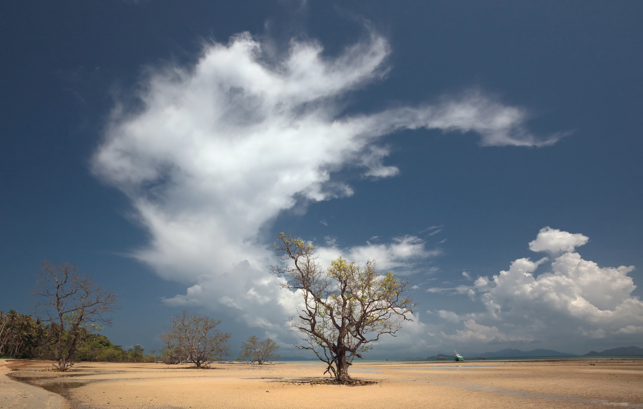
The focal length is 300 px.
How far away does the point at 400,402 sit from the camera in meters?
16.2

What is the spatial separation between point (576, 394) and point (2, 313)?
343 feet

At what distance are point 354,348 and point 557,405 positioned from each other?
13.8m

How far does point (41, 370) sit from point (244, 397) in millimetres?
38346

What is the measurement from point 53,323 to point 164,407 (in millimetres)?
35083

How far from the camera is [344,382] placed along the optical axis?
81.5 ft

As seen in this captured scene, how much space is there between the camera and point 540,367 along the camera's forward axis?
50656 mm

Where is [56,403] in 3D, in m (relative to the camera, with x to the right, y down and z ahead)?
(-13.16, 9.87, 15.07)

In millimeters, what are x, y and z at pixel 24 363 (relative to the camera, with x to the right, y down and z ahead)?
(-53156, 28329, 54281)

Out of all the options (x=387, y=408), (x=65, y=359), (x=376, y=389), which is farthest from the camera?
(x=65, y=359)

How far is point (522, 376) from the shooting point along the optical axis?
33531 millimetres

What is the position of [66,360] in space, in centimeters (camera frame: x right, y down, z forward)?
(-3242, 1975, 3856)

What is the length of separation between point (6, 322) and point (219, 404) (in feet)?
298

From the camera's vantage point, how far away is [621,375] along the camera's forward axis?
98.8 feet

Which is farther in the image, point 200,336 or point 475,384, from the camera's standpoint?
point 200,336

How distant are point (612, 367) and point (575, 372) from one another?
49.3ft

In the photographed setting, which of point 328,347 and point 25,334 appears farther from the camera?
point 25,334

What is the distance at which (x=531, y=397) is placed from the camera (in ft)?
57.5

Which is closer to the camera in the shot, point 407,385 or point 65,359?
point 407,385

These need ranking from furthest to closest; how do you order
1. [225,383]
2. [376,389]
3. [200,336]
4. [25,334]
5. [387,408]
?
[25,334], [200,336], [225,383], [376,389], [387,408]

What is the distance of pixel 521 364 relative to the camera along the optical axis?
2790 inches

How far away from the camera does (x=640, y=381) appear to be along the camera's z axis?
2416 cm

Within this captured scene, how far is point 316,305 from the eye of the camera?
25.8 metres
